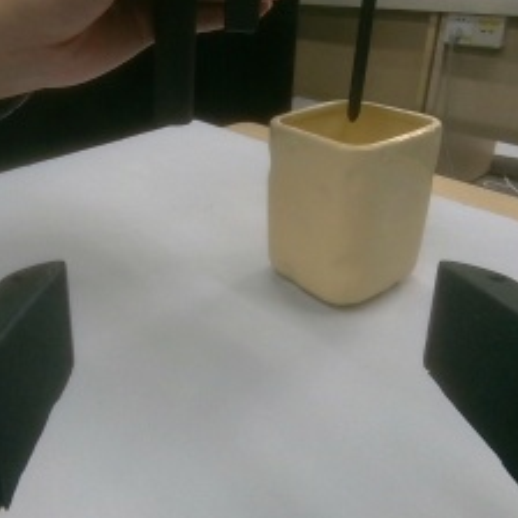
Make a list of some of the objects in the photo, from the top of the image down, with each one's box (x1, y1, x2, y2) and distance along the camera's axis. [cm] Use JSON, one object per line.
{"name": "white power outlet", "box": [444, 14, 506, 49], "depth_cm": 142.6}
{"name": "beige square cup", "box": [268, 102, 442, 305], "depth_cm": 28.3}

